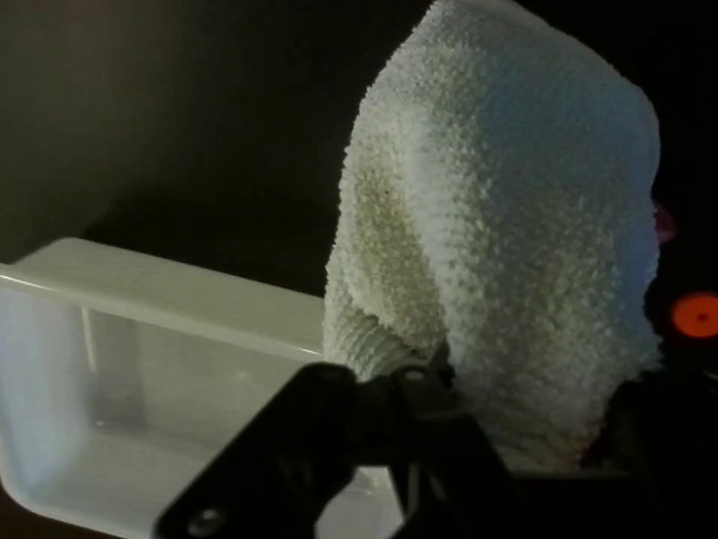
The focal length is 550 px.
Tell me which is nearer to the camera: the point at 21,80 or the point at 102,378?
the point at 21,80

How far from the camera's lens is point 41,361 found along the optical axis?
1.572 ft

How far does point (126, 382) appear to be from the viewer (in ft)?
1.815

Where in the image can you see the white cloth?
(503, 224)

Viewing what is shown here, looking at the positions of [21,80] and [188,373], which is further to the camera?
[188,373]

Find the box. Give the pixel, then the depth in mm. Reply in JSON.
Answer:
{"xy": [167, 314], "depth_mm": 358}

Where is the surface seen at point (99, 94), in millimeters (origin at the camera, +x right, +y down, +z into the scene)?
(-187, -126, 409)

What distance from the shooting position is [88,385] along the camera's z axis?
1.821 feet

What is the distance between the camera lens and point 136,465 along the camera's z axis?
55.8 cm

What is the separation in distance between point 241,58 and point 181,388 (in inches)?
12.68

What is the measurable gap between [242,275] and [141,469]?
0.809ft

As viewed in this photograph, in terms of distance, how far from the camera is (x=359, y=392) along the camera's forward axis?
127mm

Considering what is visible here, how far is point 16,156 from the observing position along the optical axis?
1.475ft

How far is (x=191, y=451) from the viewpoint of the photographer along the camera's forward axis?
1.872 feet

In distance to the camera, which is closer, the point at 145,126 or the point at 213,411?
the point at 145,126

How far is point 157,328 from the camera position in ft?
1.671

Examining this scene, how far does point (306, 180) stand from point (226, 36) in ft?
0.353

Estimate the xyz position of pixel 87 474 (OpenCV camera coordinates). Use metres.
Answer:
(-0.263, 0.199, 0.547)

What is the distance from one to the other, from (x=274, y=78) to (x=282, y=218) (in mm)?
103
